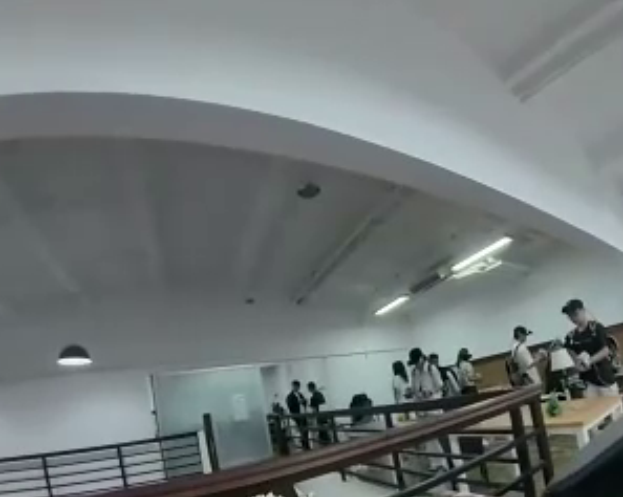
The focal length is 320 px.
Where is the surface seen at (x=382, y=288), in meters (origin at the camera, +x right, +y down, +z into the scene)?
(1.230, 0.681, 5.595)

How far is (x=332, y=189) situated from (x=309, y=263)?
5.564 feet

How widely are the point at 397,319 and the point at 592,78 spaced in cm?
456.4

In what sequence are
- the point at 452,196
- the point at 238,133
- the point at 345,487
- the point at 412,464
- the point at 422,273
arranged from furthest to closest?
the point at 422,273 → the point at 345,487 → the point at 412,464 → the point at 452,196 → the point at 238,133

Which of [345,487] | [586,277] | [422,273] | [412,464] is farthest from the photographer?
[422,273]

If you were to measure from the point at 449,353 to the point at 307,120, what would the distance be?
465.1 cm

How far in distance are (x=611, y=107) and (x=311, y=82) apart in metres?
3.062

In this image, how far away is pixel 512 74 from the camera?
238.7 centimetres

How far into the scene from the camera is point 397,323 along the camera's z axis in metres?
5.464

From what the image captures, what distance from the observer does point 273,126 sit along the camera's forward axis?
4.346 ft

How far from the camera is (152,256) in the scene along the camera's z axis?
177.27 inches

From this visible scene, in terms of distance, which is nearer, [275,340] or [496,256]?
[496,256]

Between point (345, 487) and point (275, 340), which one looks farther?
point (275, 340)

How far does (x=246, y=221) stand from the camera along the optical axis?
4.075m

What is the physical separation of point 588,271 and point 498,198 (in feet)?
10.932

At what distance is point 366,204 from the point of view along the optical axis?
152.62 inches

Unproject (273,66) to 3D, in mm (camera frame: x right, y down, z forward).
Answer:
(-198, -780, 1424)

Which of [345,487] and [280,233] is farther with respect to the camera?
[280,233]

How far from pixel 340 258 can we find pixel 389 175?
3256 mm

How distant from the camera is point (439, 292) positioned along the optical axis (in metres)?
5.187

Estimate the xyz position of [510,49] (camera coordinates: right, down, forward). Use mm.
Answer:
(1450, -1794, 2257)

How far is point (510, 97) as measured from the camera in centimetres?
236.4

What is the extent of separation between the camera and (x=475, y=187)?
1651 mm
